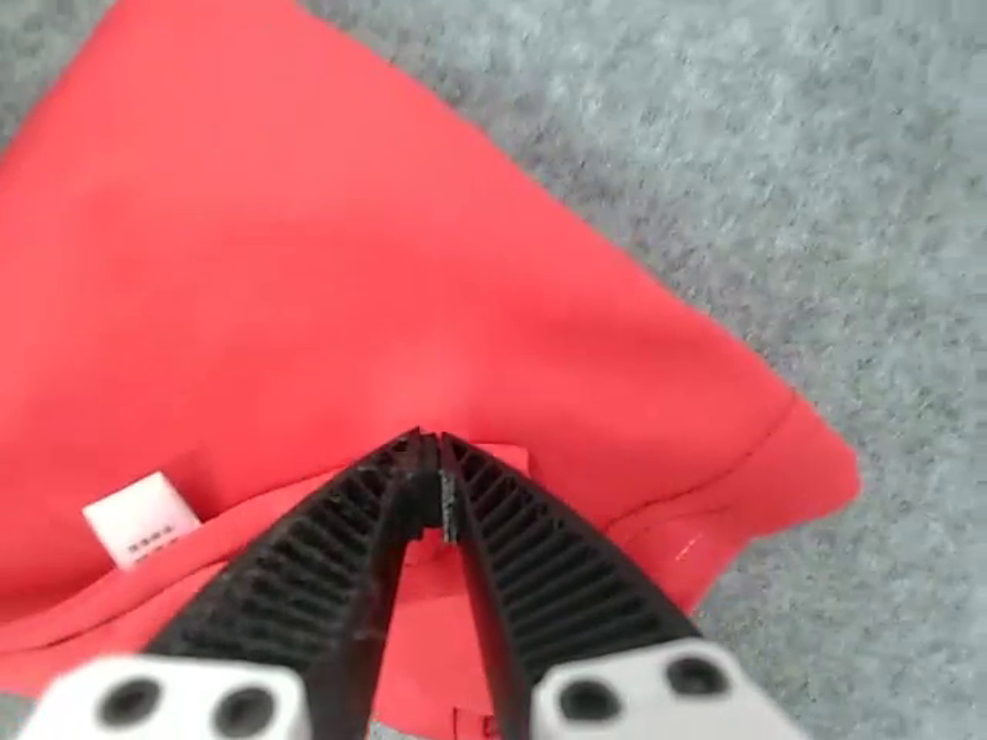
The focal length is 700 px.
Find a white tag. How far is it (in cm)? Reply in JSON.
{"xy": [142, 517], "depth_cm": 14.9}
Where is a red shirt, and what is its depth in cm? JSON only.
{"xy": [272, 265], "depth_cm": 15.2}
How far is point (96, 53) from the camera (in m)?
0.143
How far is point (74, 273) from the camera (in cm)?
14.7
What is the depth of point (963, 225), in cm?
17.8
